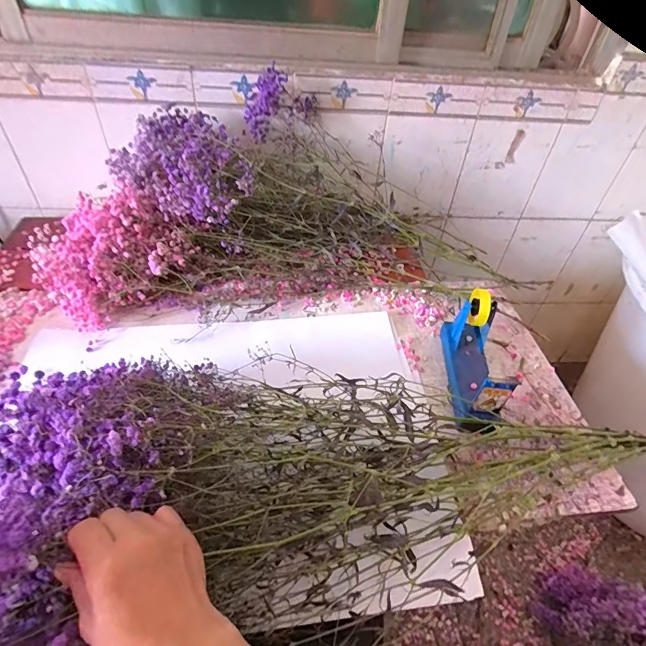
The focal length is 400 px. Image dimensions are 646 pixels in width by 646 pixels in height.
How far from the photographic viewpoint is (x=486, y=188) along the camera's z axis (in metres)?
1.026

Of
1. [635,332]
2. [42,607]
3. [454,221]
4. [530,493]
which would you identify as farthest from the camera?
[454,221]

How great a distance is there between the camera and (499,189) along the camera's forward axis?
103.2 centimetres

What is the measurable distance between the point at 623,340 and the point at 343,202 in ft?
2.541

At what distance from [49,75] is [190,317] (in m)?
0.588

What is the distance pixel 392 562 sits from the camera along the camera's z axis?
1.500 feet

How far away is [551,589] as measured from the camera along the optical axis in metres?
0.991

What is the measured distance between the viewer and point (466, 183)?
1012 mm

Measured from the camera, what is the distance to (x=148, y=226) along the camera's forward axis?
74.8cm

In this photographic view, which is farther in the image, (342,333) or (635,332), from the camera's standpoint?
(635,332)

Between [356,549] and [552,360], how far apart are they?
1.423 m

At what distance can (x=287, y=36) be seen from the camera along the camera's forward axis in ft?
2.628

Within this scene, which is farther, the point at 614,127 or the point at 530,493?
the point at 614,127

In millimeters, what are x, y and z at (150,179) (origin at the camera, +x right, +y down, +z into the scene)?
(-316, -263, 740)

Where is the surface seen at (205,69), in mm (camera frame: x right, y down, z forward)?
(-236, -509, 810)

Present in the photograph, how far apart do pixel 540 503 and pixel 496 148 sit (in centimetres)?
79.2

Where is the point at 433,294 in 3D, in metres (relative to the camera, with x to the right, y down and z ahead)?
(0.226, -0.058, 0.830)

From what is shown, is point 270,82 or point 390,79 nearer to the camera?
point 270,82

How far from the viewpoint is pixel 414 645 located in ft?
3.005

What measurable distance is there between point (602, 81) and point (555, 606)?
1215mm

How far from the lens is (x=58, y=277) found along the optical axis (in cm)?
71.5

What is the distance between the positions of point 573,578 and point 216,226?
119.1 centimetres

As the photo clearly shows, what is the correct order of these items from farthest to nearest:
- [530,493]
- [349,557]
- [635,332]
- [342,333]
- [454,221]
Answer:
[454,221]
[635,332]
[342,333]
[530,493]
[349,557]
